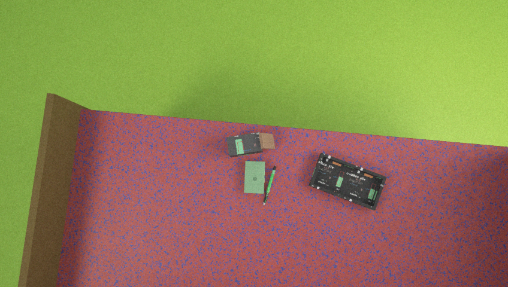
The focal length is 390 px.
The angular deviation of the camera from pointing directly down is 6°.
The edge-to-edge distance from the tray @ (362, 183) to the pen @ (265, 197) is 0.104 m.
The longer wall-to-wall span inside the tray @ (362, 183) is 0.178 m.
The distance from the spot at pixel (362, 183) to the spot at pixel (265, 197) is 0.282 m.
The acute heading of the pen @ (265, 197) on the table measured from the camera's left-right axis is 73°.
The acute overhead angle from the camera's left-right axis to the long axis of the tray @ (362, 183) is 21°.
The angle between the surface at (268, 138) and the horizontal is 66°.
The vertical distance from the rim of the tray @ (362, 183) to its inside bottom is 0.024 m.
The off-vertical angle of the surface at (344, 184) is 90°.
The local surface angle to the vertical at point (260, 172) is 90°.
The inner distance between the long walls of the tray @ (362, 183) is 0.084 m.
